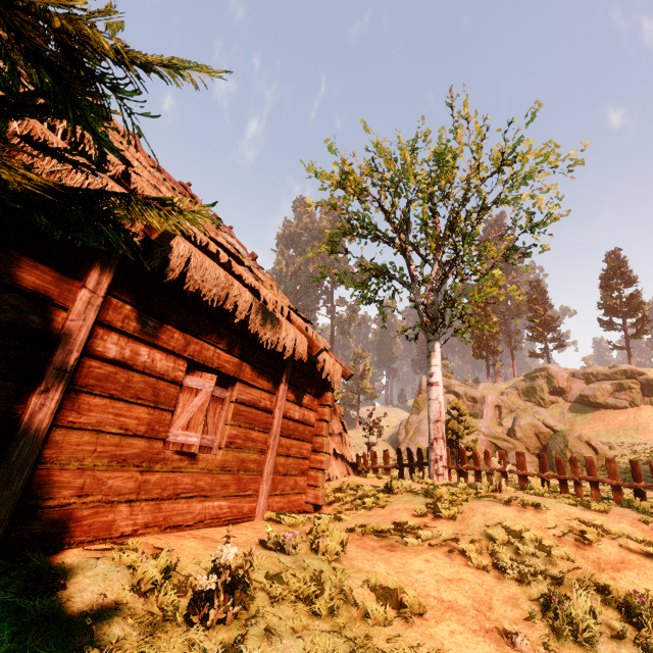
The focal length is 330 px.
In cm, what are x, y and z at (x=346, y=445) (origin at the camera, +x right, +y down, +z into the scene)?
(64, 382, 1049)

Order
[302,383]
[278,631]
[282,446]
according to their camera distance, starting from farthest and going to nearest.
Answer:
[302,383] → [282,446] → [278,631]

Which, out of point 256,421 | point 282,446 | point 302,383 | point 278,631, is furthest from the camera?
point 302,383

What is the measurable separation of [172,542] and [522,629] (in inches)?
160

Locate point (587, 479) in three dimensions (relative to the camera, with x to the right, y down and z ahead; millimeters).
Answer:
(7760, 4540, 9719)

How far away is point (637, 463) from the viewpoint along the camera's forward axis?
9.20 meters

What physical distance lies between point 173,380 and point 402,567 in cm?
404

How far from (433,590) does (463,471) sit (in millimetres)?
9014

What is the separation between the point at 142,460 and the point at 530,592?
5157 millimetres

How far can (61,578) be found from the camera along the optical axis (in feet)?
9.23

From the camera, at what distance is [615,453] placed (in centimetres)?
2612

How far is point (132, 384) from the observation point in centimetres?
393

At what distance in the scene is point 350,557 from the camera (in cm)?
434

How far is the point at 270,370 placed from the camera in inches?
257

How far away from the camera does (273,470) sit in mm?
6449

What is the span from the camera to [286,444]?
22.6 ft

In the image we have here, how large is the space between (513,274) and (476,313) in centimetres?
1968

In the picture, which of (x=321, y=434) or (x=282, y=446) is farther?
(x=321, y=434)

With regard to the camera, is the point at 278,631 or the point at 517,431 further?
the point at 517,431

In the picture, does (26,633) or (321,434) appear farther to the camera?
(321,434)

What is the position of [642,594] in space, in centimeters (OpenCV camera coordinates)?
(407, 345, 421)

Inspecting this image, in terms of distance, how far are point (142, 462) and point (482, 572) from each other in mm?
4752

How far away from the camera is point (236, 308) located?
5.68m
